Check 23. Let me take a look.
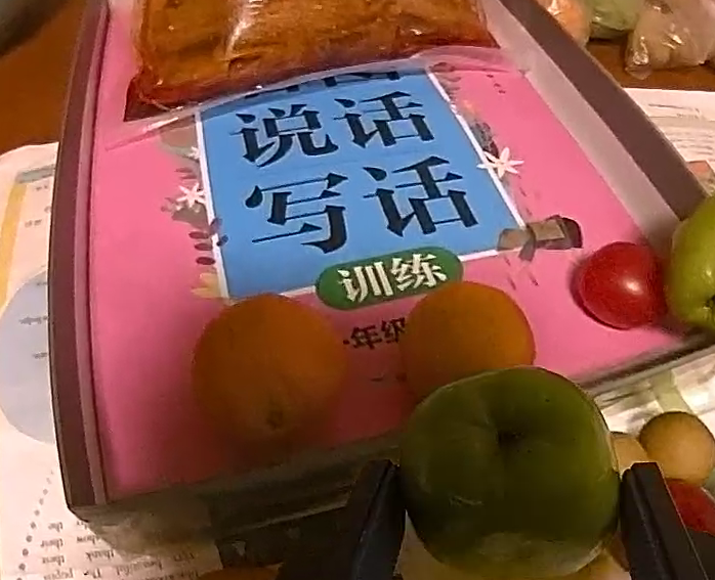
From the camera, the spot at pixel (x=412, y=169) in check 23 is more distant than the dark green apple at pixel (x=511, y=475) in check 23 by 15.3cm.
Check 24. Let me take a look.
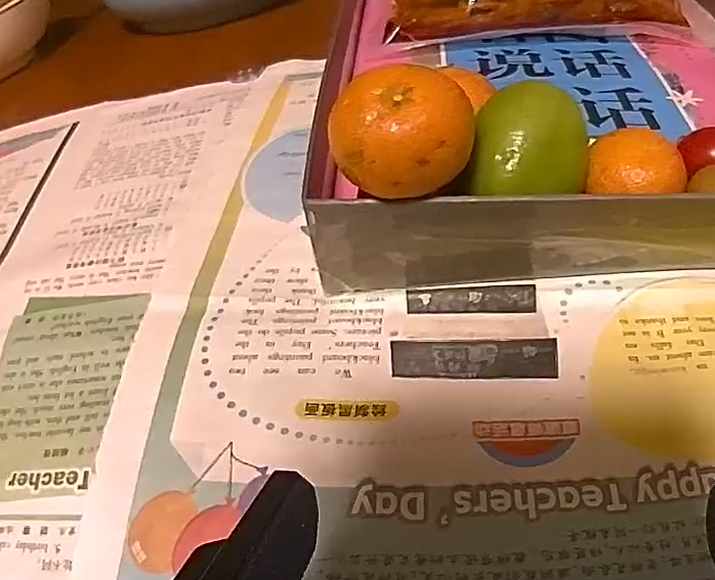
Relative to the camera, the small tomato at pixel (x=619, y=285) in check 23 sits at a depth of 19.2cm.
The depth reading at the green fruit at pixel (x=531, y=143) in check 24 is 18.7cm.
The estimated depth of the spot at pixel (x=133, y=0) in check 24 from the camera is 39.4cm.
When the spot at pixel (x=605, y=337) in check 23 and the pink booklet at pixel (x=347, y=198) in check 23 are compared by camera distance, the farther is the pink booklet at pixel (x=347, y=198) in check 23.
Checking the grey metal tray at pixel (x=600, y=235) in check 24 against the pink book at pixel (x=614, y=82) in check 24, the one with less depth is the grey metal tray.
